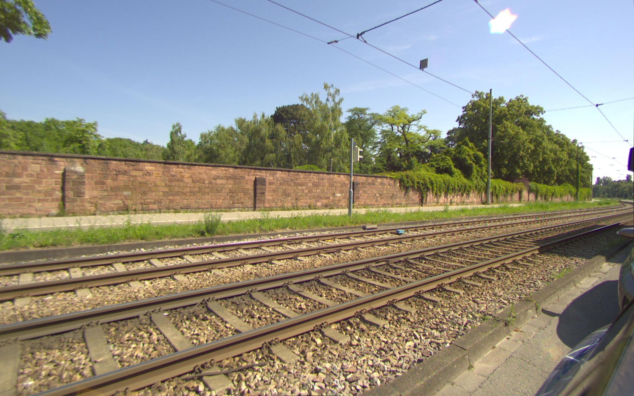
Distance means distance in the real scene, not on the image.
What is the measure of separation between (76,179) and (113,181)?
1.13 m

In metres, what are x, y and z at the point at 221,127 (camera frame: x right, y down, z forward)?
(-17.49, -12.24, 62.90)

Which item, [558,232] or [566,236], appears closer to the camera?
[566,236]

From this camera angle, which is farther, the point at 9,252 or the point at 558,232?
the point at 558,232

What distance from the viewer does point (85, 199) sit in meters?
11.5

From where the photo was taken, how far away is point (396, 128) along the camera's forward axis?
4814 centimetres

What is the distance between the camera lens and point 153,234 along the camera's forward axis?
7.85 metres

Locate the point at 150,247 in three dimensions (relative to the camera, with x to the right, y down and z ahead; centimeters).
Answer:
(-368, 117, 742)

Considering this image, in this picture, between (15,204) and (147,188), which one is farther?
(147,188)

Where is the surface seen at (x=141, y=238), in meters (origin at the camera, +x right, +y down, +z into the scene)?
(-3.97, 0.98, 7.58)

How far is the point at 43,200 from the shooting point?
35.4 feet

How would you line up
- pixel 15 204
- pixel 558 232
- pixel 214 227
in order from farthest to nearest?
pixel 558 232, pixel 15 204, pixel 214 227

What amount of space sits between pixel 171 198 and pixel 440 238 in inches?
408

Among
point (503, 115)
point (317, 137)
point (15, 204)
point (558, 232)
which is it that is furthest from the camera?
point (503, 115)

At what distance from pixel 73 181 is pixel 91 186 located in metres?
0.56

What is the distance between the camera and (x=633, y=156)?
8761mm

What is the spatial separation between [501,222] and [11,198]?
20.4 metres

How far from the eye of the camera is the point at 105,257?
6.17 m

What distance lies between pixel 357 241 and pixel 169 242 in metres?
4.59

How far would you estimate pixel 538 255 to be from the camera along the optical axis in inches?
313

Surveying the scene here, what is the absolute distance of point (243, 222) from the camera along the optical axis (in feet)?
32.0

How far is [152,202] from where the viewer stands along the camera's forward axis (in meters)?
12.9

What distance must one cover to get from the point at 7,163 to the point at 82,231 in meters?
5.31
